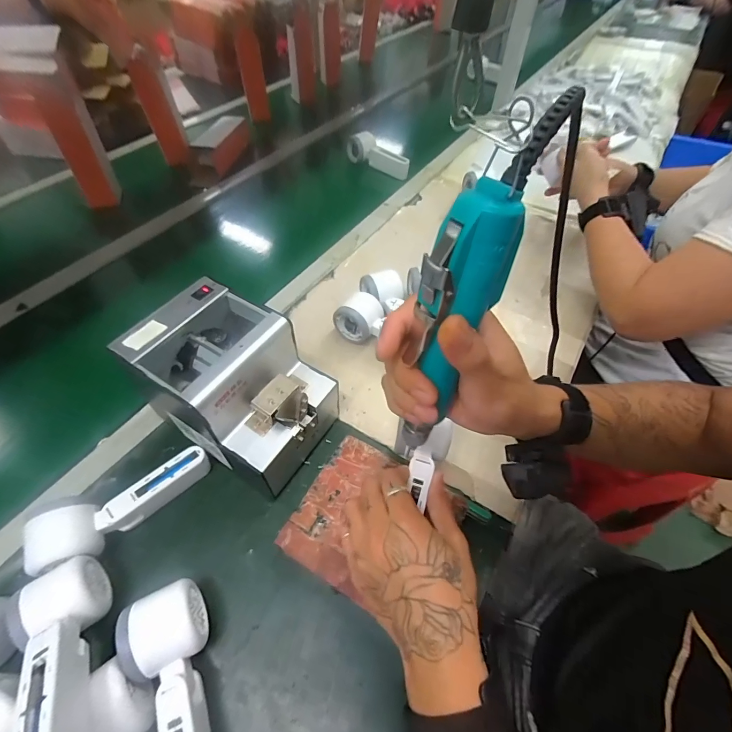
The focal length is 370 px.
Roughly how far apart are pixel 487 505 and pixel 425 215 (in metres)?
0.58

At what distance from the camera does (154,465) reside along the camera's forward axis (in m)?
0.42

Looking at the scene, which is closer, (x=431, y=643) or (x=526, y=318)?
(x=431, y=643)

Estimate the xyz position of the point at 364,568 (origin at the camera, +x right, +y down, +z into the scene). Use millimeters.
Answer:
(-2, 156, 285)

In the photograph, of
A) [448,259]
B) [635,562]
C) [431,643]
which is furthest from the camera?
[635,562]

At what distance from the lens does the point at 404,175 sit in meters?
0.83

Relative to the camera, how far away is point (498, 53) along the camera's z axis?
69.01 inches

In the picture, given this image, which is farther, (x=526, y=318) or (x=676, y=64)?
(x=676, y=64)

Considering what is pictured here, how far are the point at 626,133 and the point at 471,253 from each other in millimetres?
1082

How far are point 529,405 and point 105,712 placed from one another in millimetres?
373

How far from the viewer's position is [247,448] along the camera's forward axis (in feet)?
1.16

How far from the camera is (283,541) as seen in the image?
1.118 ft

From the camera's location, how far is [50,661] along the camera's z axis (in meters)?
0.25

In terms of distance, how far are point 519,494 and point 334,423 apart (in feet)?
0.77

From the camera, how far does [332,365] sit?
1.670ft

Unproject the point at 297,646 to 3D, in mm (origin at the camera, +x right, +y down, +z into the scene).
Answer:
(-62, 252, 333)

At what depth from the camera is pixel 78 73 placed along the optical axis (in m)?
0.84

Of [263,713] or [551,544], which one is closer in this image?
[263,713]

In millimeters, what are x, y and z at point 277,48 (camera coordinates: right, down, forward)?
(-296, -1063, 1226)

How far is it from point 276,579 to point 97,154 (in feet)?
2.69

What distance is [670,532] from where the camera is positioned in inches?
41.86

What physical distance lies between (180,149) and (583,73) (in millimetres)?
1199

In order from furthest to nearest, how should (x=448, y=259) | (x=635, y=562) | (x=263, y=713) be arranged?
(x=635, y=562)
(x=263, y=713)
(x=448, y=259)
